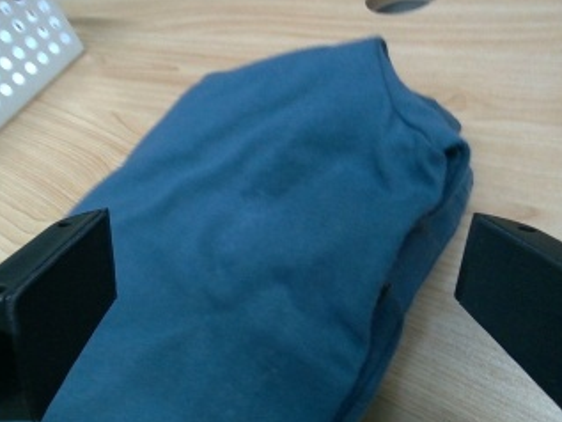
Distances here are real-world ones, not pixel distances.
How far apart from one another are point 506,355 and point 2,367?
5.73 inches

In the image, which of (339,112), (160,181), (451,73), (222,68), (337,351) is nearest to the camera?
(337,351)

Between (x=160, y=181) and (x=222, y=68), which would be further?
(x=222, y=68)

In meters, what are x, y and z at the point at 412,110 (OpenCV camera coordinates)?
(0.042, -0.033, 0.130)

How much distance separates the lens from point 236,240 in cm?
14.9

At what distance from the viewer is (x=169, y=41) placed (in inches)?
13.13

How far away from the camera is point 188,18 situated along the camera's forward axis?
0.351 meters

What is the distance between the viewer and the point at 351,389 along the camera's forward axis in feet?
0.370

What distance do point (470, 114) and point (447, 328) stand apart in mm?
114

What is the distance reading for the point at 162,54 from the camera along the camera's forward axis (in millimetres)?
324

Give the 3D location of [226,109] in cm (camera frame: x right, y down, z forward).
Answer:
(-2.6, -4.8, 17.9)

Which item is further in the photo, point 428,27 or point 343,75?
point 428,27

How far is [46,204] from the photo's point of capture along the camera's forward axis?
240 millimetres

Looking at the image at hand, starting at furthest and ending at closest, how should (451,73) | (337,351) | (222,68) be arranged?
1. (222,68)
2. (451,73)
3. (337,351)

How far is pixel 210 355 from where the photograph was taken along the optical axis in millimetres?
128

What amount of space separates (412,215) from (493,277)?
0.037 m

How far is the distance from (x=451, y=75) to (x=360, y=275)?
0.515 ft

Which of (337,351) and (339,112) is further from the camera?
(339,112)

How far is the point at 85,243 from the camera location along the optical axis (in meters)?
0.079

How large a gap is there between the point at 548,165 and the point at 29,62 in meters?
0.381

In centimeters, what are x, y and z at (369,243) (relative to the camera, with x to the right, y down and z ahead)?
(2.7, 1.0, 12.3)

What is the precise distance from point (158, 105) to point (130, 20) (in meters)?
0.174

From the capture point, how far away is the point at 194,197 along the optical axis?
16.5cm
